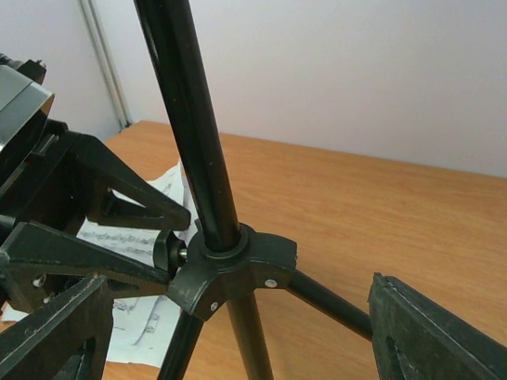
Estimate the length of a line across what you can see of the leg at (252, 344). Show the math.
Physical size ≈ 1.7 cm
Edge pixels: (240, 348), (265, 341)
Size in the image = √((265 - 240)² + (348 - 341)²) = 26 px
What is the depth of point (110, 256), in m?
0.179
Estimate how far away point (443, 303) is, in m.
0.404
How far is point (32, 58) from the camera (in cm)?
79.0
